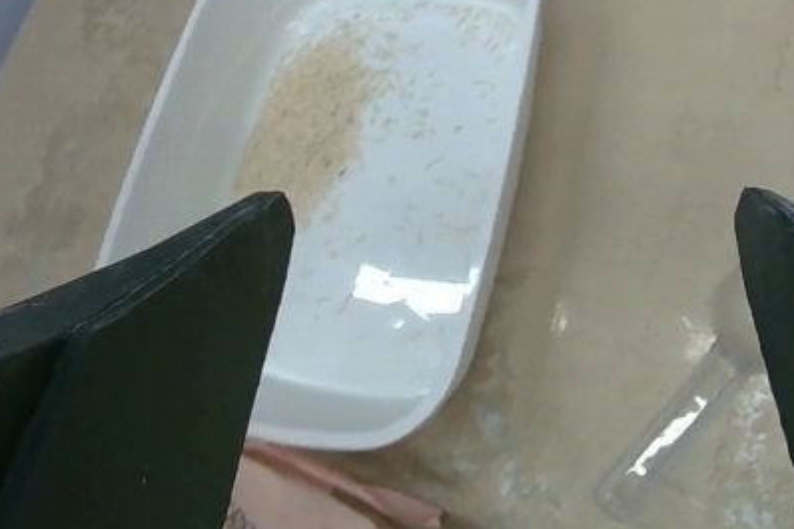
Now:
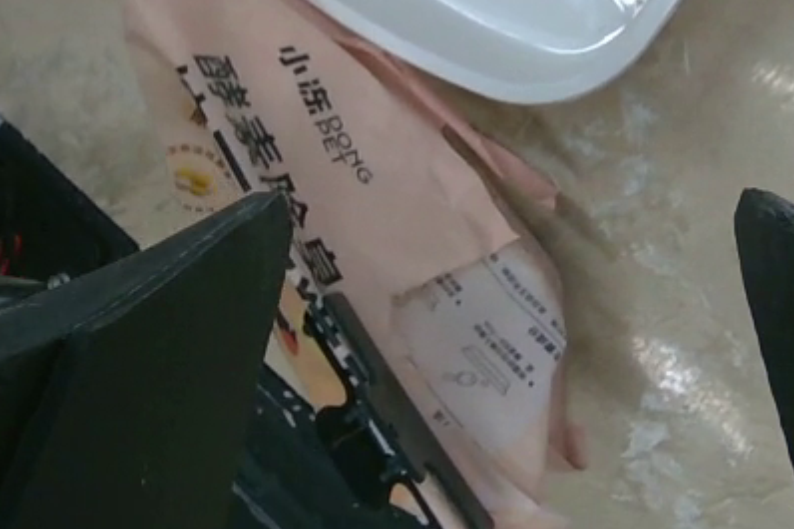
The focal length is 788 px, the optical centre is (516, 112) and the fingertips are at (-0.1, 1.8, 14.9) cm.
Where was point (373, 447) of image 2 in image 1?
out of view
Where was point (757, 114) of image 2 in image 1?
[577, 387]
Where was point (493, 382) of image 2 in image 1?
out of view
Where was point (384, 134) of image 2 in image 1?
[282, 512]
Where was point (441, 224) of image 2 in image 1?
out of view
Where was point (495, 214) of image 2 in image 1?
out of view
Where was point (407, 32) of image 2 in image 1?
[290, 421]
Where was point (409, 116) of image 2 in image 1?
[301, 489]
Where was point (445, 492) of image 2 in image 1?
out of view
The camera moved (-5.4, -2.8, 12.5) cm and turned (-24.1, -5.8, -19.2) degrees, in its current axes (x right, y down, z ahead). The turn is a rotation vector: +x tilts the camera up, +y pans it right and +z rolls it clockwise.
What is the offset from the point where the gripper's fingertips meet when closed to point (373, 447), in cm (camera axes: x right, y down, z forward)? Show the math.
Same point in image 1: out of view, so can't triangulate
Estimated depth ≈ 25.8 cm
Right of the camera = (x - centre x) × depth / focal length = (373 - 516) × 25.8 / 788 = -4.7 cm
Down from the camera = (y - centre y) × depth / focal length = (447 - 112) × 25.8 / 788 = 11.0 cm
Offset = (right, down, depth) - fingertips = (-4.7, 11.0, 25.8) - (-0.1, 1.8, 14.9) = (-4.6, 9.2, 10.9) cm
Between the fingers? no
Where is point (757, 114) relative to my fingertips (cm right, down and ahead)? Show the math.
Same point in image 1: (577, 387)
Lens distortion: small
With the camera's turn undone = (577, 387) rotated by (24.1, 5.8, 19.2) degrees = (616, 69)
Disparity in x = 616 - 757 = -141 px
Pixels from centre = 616 - 516 = 100 px
Depth = (focal length × move right - pixels from centre × move ahead) / disparity = (788 × (-5.4) - 100 × 12.5) / (-141) = (-4255.2 - 1250) / (-141) = -5505.2 / (-141) = 39.0 cm
Right of the camera = (x - centre x) × depth / focal length = (757 - 516) × 39.0 / 788 = 11.9 cm
Down from the camera = (y - centre y) × depth / focal length = (114 - 112) × 39.0 / 788 = 0.1 cm
Offset = (right, down, depth) - fingertips = (11.9, 0.1, 39.0) - (-0.1, 1.8, 14.9) = (12.0, -1.7, 24.1) cm
Between the fingers? no
